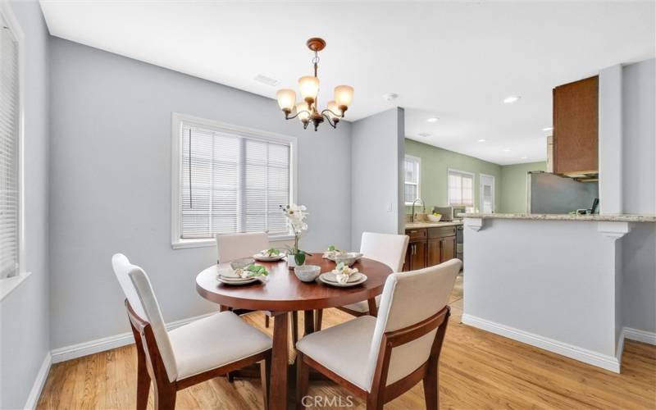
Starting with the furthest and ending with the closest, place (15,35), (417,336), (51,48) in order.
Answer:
(51,48) > (15,35) > (417,336)

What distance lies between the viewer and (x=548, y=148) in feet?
11.3

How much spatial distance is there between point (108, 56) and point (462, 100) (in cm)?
357

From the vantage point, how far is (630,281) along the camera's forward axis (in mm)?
2609

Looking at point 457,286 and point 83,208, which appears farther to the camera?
point 457,286

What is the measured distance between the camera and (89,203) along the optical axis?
2.23 metres

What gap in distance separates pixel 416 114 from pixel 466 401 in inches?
129

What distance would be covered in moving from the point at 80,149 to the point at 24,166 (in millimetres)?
745

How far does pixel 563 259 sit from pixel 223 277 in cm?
258

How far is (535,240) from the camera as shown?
7.91 ft

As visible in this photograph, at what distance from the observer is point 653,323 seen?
8.13 feet

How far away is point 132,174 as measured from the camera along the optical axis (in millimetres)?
2418

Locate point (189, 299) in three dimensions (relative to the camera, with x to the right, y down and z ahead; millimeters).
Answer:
(-1346, 917, 2719)

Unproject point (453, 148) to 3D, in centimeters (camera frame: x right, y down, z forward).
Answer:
(270, -123, 606)

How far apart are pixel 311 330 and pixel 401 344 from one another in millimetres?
886

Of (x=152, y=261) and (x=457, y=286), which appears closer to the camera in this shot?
(x=152, y=261)

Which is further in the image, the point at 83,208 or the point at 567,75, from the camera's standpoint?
the point at 567,75

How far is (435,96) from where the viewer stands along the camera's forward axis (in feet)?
10.6

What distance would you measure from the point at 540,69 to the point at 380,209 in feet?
7.08

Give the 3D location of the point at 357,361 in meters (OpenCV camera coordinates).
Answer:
(0.13, 0.69, 1.25)

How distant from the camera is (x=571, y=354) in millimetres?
2189

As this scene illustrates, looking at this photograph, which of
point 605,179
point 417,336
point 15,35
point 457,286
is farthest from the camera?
point 457,286

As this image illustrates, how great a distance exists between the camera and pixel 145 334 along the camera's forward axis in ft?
3.60
